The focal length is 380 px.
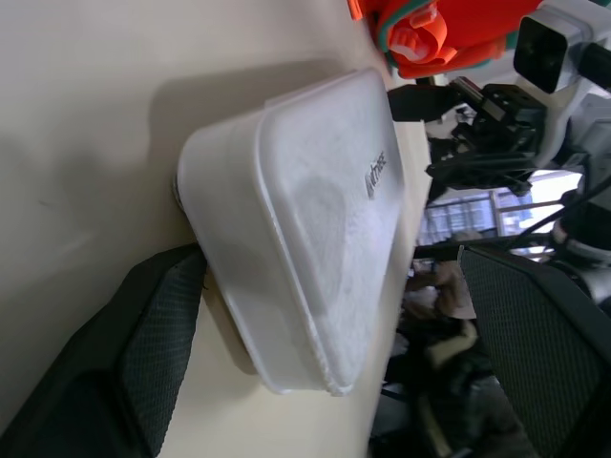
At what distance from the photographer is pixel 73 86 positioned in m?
0.07

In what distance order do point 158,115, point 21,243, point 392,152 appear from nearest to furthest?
point 21,243 < point 158,115 < point 392,152

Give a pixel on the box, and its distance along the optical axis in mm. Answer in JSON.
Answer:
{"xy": [305, 239], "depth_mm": 83}

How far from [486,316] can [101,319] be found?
3.19 inches

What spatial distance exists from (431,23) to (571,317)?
0.32 metres

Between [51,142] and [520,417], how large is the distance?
10.6cm

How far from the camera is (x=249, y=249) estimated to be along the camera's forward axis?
0.08m

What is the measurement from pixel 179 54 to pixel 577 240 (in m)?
0.34

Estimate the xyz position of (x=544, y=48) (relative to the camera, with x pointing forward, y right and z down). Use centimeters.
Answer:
(21.1, 13.6, -10.4)

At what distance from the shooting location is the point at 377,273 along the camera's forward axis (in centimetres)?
14.4

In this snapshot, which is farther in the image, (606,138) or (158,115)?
(606,138)

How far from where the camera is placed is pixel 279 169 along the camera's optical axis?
77mm

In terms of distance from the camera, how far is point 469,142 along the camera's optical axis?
10.39 inches

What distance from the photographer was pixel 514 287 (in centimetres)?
7.6

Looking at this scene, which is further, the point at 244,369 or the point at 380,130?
the point at 380,130

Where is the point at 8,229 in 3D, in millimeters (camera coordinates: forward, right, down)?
(64, -51, 0)

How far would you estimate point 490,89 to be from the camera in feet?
0.82

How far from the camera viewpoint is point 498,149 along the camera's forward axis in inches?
9.43
